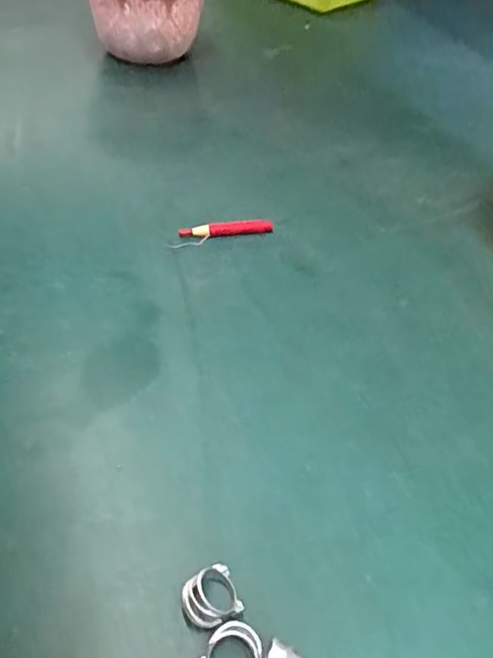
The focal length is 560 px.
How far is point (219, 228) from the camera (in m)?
0.43
